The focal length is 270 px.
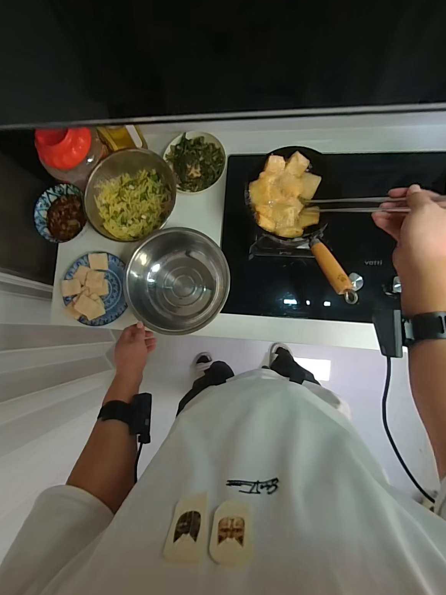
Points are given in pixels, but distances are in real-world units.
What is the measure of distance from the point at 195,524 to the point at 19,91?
1.965 feet

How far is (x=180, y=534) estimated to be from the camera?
0.21 metres

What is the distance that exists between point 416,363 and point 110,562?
16.68 inches

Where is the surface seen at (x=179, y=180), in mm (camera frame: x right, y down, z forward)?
(-132, -337, 785)

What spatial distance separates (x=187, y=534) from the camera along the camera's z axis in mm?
210

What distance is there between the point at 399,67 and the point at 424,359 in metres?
0.33

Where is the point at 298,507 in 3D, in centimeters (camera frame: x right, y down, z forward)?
(6.1, 17.4, 22.2)

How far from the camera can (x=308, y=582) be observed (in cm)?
16.7

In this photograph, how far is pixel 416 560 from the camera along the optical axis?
0.18 meters

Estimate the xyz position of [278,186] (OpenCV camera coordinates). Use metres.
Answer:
(0.119, -0.246, 0.622)

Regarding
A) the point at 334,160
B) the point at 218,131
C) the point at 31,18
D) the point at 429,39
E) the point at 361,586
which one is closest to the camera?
the point at 361,586

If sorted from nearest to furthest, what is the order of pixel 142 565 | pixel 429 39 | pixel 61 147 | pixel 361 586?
pixel 361 586 < pixel 142 565 < pixel 429 39 < pixel 61 147

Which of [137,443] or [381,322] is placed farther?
[137,443]

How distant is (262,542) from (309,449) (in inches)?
4.89

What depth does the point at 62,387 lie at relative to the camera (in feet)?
3.67

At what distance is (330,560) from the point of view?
0.18 meters

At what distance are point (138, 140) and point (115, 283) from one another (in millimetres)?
377

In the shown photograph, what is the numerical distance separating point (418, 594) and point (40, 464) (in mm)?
1284

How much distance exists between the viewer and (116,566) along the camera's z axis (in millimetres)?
198

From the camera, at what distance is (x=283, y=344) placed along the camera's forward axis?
4.904ft

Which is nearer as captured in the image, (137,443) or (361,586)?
(361,586)

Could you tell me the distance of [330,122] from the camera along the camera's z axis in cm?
84.6
